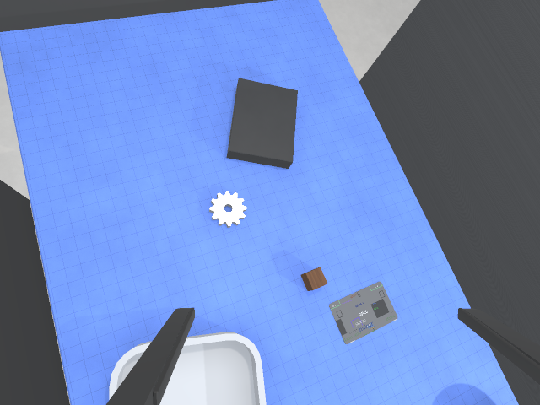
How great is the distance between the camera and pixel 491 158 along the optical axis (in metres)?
0.718

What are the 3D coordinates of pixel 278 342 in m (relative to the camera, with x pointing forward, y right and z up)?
(0.412, 0.009, -0.175)

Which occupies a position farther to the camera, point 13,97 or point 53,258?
point 13,97

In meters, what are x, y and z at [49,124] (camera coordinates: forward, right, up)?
(0.427, -0.295, 0.104)

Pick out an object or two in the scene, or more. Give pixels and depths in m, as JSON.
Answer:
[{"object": "gear", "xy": [224, 214], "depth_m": 0.437}, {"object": "block", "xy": [314, 279], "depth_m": 0.426}, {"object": "card", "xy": [363, 312], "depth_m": 0.450}, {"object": "box", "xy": [263, 124], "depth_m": 0.476}]

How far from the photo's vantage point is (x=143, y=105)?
18.40 inches

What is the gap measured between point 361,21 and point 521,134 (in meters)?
1.096

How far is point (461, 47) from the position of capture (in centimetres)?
71.1

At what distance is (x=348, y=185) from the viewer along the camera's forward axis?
1.661ft

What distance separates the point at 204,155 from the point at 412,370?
1.311ft

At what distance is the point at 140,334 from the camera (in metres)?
0.378

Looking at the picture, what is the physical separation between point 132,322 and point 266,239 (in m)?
0.194

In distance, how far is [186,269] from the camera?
1.355 ft

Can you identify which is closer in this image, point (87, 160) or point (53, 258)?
point (53, 258)

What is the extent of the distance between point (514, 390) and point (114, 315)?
946 millimetres

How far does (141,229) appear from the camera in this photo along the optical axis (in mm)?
414

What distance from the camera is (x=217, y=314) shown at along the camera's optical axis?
1.330 feet
